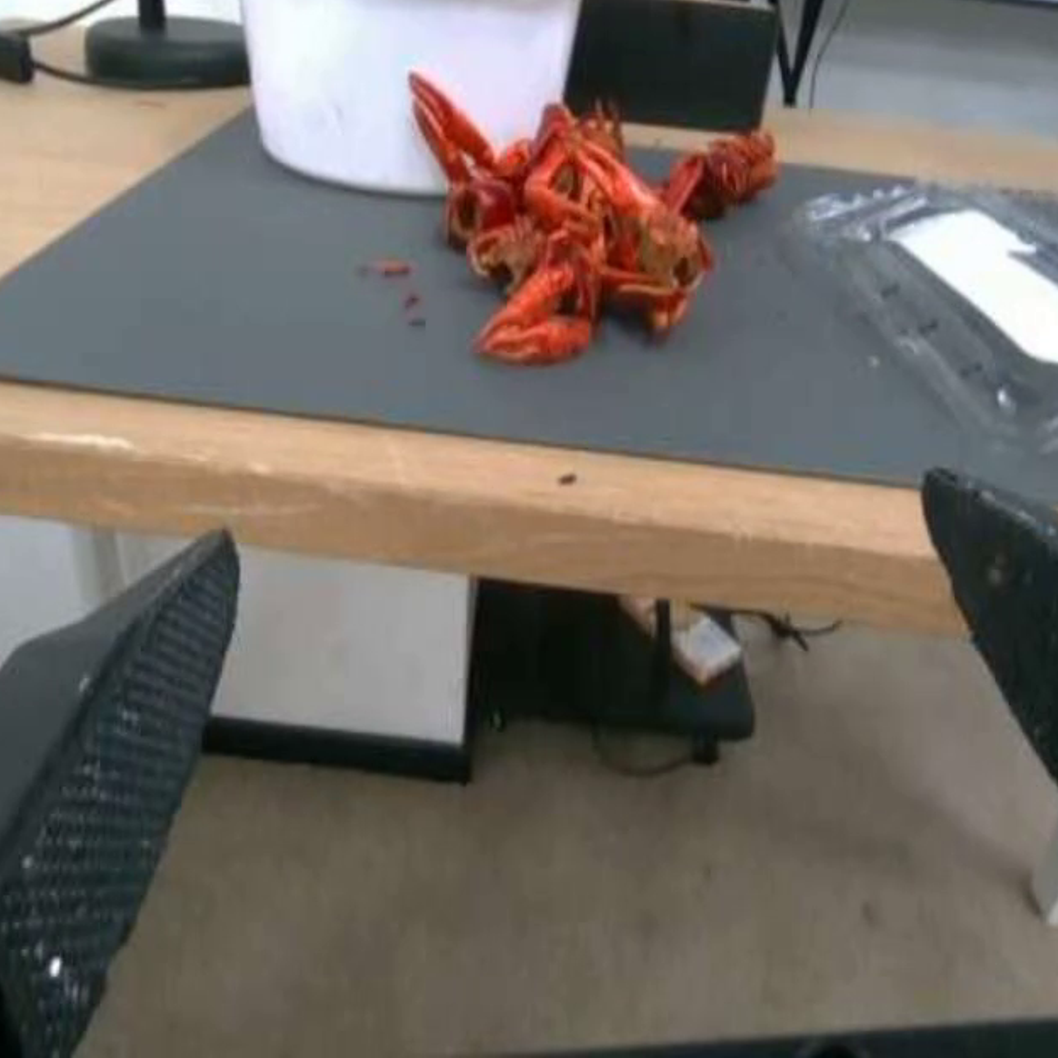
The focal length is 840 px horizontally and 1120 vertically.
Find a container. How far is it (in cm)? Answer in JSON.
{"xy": [339, 26], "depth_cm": 42.8}
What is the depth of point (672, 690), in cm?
128.2
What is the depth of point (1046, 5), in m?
2.564
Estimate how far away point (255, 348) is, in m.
0.310
